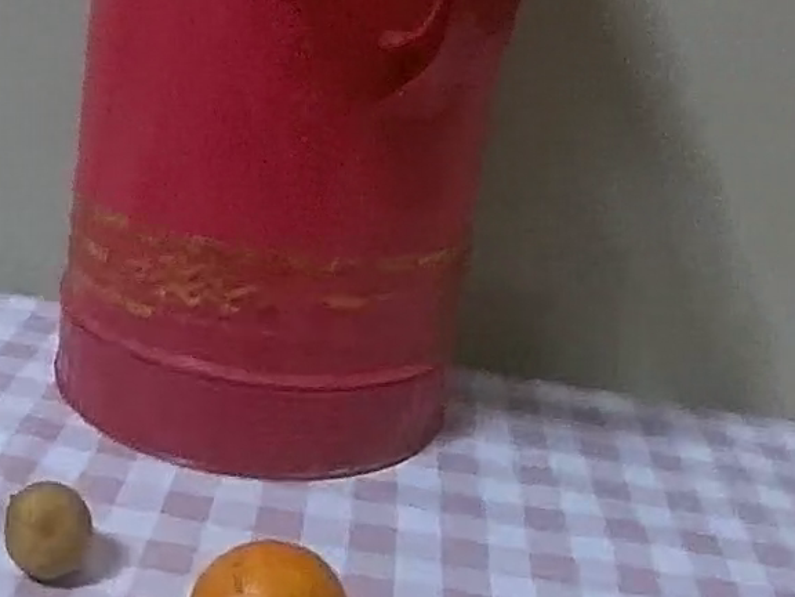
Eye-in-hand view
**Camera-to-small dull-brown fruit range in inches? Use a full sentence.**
The small dull-brown fruit has a depth from the camera of 10.6 in.

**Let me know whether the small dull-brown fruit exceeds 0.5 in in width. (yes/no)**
Yes.

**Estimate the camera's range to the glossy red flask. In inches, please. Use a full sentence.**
The estimated depth of the glossy red flask from the camera is 11.2 in.

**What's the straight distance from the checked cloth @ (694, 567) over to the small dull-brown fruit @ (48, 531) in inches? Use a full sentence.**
Going straight from the checked cloth to the small dull-brown fruit covers 8.4 in.

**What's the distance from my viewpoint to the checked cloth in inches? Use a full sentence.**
The distance from the camera to the checked cloth is 12.9 in.

